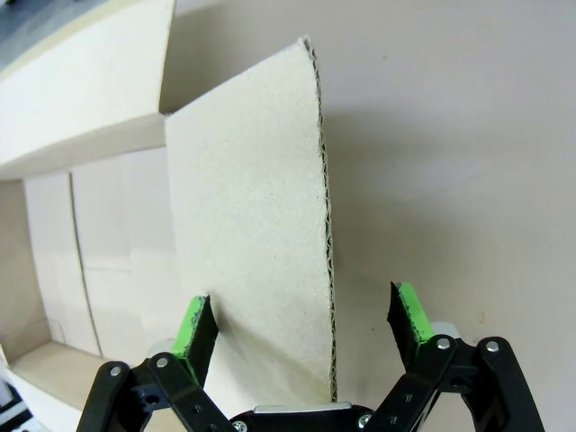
Q1. Looking at this photo, what's the depth of the spot at pixel column 451, row 122? (Unit: cm) Round it.
A1. I'd say 22 cm.

Q2. I need the actual distance from the worktop at column 449, row 135 to the spot at pixel column 143, row 205, not the on-screen one. (Unit: cm) Round it.
A2. Roughly 28 cm in a straight line.

Q3. How far apart are the spot at pixel column 103, row 32 and the spot at pixel column 49, row 144 in real space, point to point? (Unit: cm) Round it.
A3. My estimate is 9 cm.

Q4. Please identify which of the spot at pixel column 143, row 205 and the worktop at column 449, row 135 is nearest the camera.
A4. The worktop at column 449, row 135 is nearer the lens.

Q5. The spot at pixel column 49, row 144 further away than the spot at pixel column 121, row 246?
A5. No.

Q6. From where the camera stands, is the spot at pixel column 103, row 32 or the spot at pixel column 49, row 253 closer?
A6. The spot at pixel column 103, row 32, it seems.

Q7. I want to know how far the spot at pixel column 47, row 225 is from the camera. (Unit: cm) Round it.
A7. Depth: 34 cm.

